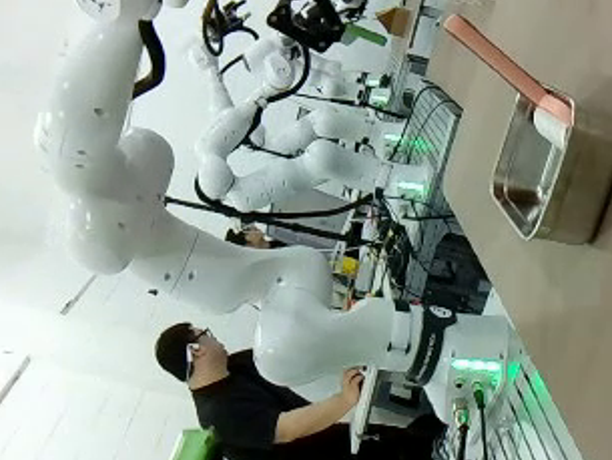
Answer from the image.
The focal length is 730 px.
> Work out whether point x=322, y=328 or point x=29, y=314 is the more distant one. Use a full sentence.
Between point x=322, y=328 and point x=29, y=314, the one lying at greater depth is point x=29, y=314.
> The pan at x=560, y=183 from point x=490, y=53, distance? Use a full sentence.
The distance separating the pan at x=560, y=183 and point x=490, y=53 is roughly 0.13 metres.
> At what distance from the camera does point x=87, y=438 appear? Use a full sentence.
From the lens, point x=87, y=438 is about 3.63 metres away.
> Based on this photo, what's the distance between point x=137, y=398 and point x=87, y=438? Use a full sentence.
The actual distance between point x=137, y=398 and point x=87, y=438 is close to 0.51 metres.
